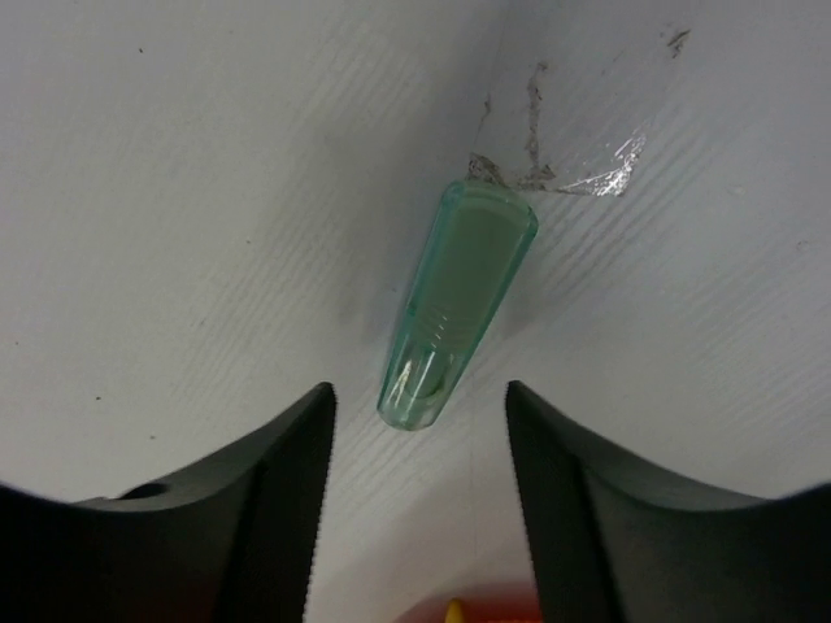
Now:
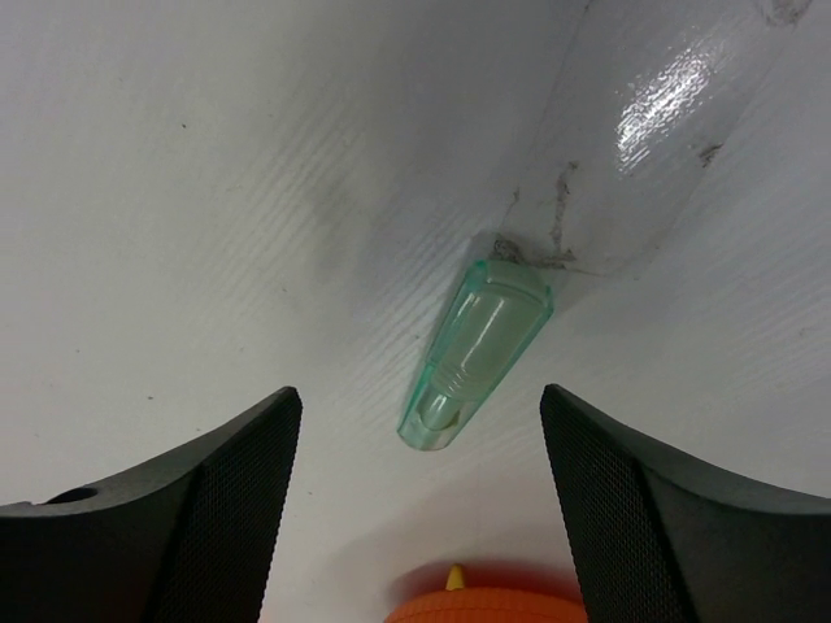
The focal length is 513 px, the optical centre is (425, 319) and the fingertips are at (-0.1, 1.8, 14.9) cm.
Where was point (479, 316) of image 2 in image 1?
[458, 241]
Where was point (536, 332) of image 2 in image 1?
[520, 260]
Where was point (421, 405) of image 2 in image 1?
[402, 368]
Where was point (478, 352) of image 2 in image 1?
[461, 288]
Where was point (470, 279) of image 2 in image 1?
[446, 199]
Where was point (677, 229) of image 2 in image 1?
[655, 132]
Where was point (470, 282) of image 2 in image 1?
[446, 202]
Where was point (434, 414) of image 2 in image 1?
[419, 380]
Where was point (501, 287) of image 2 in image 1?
[479, 201]
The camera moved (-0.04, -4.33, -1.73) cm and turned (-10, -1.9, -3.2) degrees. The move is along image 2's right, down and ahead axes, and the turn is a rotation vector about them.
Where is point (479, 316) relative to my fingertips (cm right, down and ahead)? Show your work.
Match in image 1: (458, 241)
Lens distortion: small
With the camera's turn undone = (458, 241) rotated by (10, 1.9, 3.2) degrees = (484, 148)
Disparity in y = 148 - 316 = -168 px
Pixels from centre = 148 - 319 = -171 px
Depth = (focal length * move down - pixels from centre * move ahead) / disparity = (513 * (-4.33) - (-171) * (-1.73)) / (-168) = (-2221.29 - 295.83) / (-168) = -2517.12 / (-168) = 15.0 cm
Right of the camera = (x - centre x) * depth / focal length = (479 - 425) * 15.0 / 513 = 1.6 cm
Down from the camera = (y - centre y) * depth / focal length = (316 - 319) * 15.0 / 513 = -0.1 cm
From the fingertips = (right, down, depth) - fingertips = (1.6, -0.1, 15.0) - (-0.1, 1.8, 14.9) = (1.7, -1.9, 0.1) cm
Would the fingertips close on that exact spot? maybe
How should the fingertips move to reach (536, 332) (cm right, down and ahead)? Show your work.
Match in image 1: (520, 260)
Lens distortion: small
With the camera's turn undone = (520, 260) rotated by (10, 1.9, 3.2) degrees = (547, 172)
Disparity in y = 172 - 332 = -160 px
Pixels from centre = 172 - 319 = -147 px
Depth = (focal length * move down - pixels from centre * move ahead) / disparity = (513 * (-4.33) - (-147) * (-1.73)) / (-160) = (-2221.29 - 254.31) / (-160) = -2475.6 / (-160) = 15.5 cm
Right of the camera = (x - centre x) * depth / focal length = (536 - 425) * 15.5 / 513 = 3.4 cm
Down from the camera = (y - centre y) * depth / focal length = (332 - 319) * 15.5 / 513 = 0.4 cm
From the fingertips = (right, down, depth) - fingertips = (3.4, 0.4, 15.5) - (-0.1, 1.8, 14.9) = (3.5, -1.4, 0.6) cm
Would the fingertips close on that exact spot? maybe
